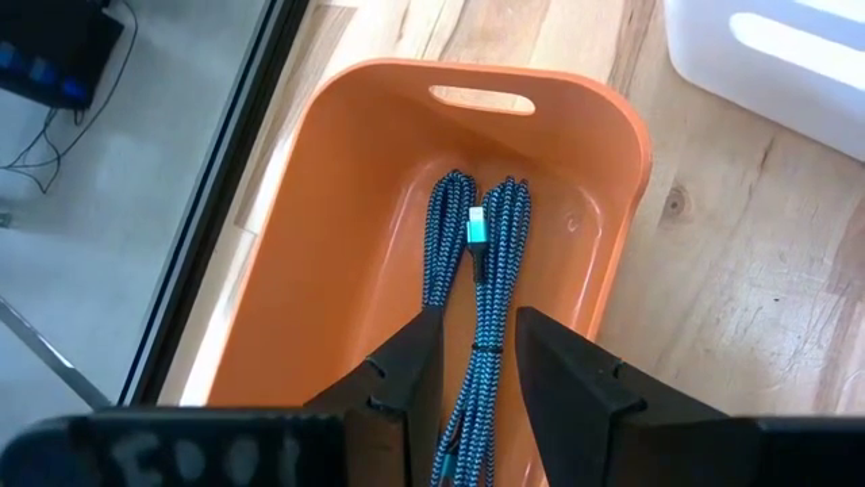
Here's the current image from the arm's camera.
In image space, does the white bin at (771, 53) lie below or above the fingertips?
Above

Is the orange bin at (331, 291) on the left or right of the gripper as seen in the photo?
Left

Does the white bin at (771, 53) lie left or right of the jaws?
Right

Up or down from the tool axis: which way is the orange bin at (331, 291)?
Down

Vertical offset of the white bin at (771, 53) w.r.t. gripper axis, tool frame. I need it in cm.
6.8 centimetres up

